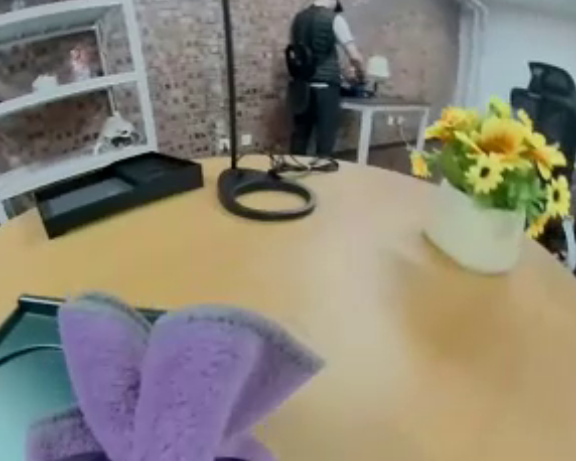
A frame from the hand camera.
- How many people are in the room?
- There is one person in view.
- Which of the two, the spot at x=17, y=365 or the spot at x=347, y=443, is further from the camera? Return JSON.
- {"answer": "spot at x=347, y=443"}
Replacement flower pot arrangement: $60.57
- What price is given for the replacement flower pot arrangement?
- It is $60.57.
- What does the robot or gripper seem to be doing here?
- It seems to be handling a soft purple cloth-like item at a round wooden table.
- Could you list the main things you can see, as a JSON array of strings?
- ["round wooden table", "pot of yellow flowers", "black tray", "black stand with a ring-shaped base", "purple fuzzy item", "dark green tray-like item", "white shelves", "person", "small lamp", "white side table", "black office chair", "brick wall"]
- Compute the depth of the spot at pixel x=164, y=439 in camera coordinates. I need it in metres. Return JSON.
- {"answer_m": 0.065}
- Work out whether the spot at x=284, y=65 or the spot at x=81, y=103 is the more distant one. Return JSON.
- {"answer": "spot at x=284, y=65"}
